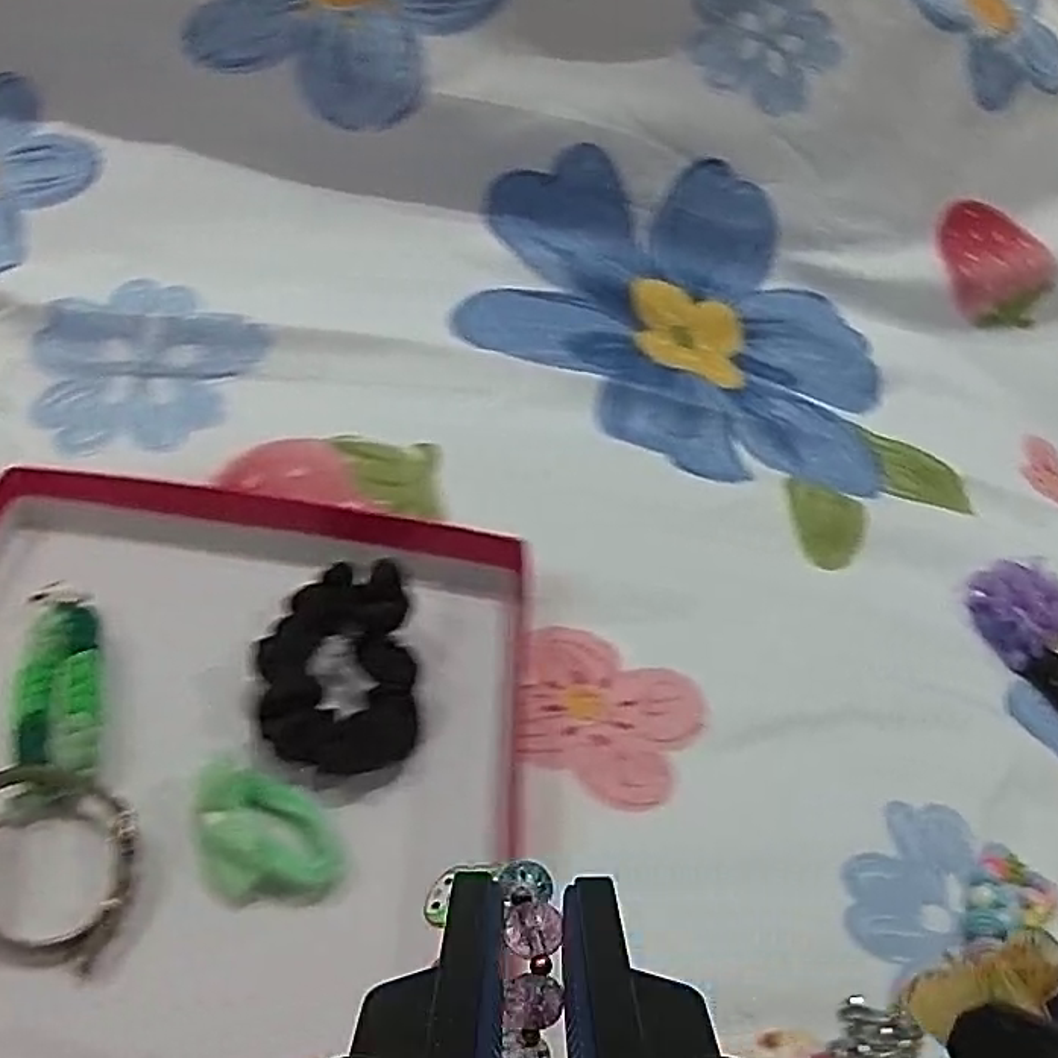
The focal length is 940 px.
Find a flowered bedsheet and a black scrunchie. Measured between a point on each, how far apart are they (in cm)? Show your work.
Flowered bedsheet: at (111, 69), depth ≈ 38.3 cm
Black scrunchie: at (305, 732), depth ≈ 28.6 cm
Gap in the image plane ≈ 36.5 cm
Depth gap = 38.3 - 28.6 = 9.7 cm
Distance = √(gap in the image plane² + depth gap²) = √(36.5² + 9.7²) = 37.8 cm
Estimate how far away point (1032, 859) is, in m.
0.349
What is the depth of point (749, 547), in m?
0.426
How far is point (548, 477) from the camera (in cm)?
41.4
